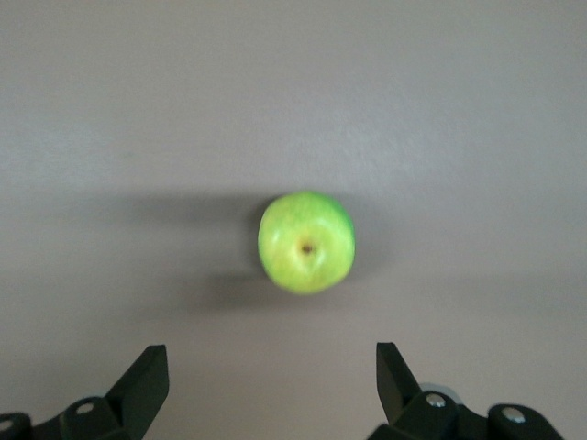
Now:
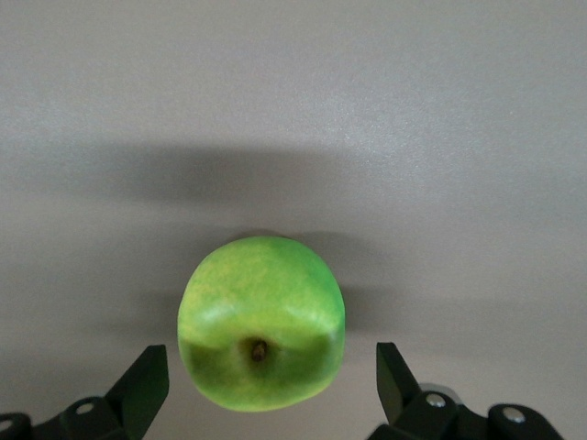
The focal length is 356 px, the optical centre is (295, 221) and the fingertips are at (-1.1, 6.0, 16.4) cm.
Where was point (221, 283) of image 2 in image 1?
[285, 211]
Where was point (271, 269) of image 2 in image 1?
[311, 201]
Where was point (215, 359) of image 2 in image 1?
[283, 253]
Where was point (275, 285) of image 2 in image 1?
[315, 209]
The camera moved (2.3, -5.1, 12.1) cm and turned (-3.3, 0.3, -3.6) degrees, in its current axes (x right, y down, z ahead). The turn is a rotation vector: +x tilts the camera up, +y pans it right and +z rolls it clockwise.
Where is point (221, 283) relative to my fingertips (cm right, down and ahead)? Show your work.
Match in image 1: (285, 211)
Lens distortion: small
Without the rotation = (285, 211) rotated by (3.3, -0.3, 3.6) degrees = (284, 190)
Parallax in y = 190 - 283 = -93 px
Pixels from centre = 190 - 221 = -31 px
Depth = (focal length × move down - pixels from centre × move ahead) / parallax = (356 × (-5.1) - (-31) × 12.1) / (-93) = (-1815.6 - (-375.1)) / (-93) = -1440.5 / (-93) = 15.5 cm
Right of the camera = (x - centre x) × depth / focal length = (221 - 295) × 15.5 / 356 = -3.2 cm
Down from the camera = (y - centre y) × depth / focal length = (283 - 221) × 15.5 / 356 = 2.7 cm
From the fingertips = (right, down, depth) - fingertips = (-3.2, 2.7, 15.5) - (-1.1, 6.0, 16.4) = (-2.1, -3.3, -0.9) cm
Would the fingertips close on that exact spot? no
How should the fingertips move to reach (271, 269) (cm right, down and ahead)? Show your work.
Match in image 1: (311, 201)
Lens distortion: small
Without the rotation = (311, 201) rotated by (3.3, -0.3, 3.6) degrees = (311, 181)
Parallax in y = 181 - 269 = -88 px
Pixels from centre = 181 - 221 = -40 px
Depth = (focal length × move down - pixels from centre × move ahead) / parallax = (356 × (-5.1) - (-40) × 12.1) / (-88) = (-1815.6 - (-484)) / (-88) = -1331.6 / (-88) = 15.1 cm
Right of the camera = (x - centre x) × depth / focal length = (271 - 295) × 15.1 / 356 = -1.0 cm
Down from the camera = (y - centre y) × depth / focal length = (269 - 221) × 15.1 / 356 = 2.0 cm
From the fingertips = (right, down, depth) - fingertips = (-1.0, 2.0, 15.1) - (-1.1, 6.0, 16.4) = (0.1, -4.0, -1.3) cm
Would the fingertips close on that exact spot? no
